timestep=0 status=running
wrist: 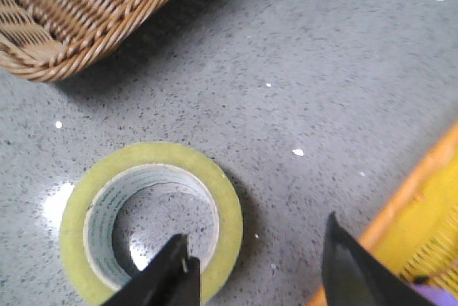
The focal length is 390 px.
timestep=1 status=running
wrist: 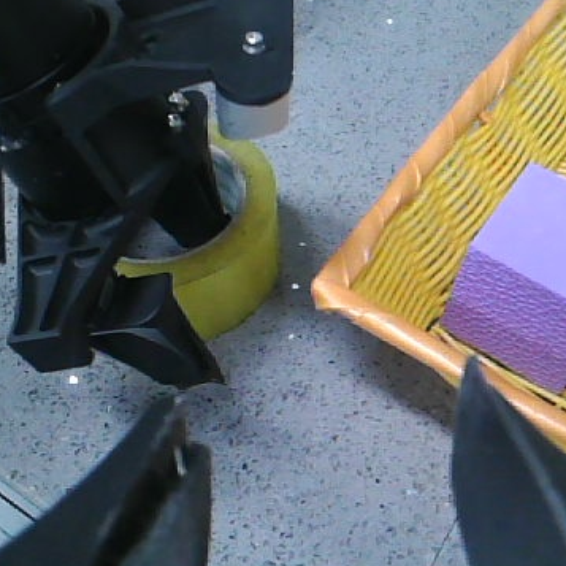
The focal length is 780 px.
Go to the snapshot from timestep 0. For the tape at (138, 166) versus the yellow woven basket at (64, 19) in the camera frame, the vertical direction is down.
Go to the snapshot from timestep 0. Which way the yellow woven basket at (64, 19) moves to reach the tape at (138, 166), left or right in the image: right.
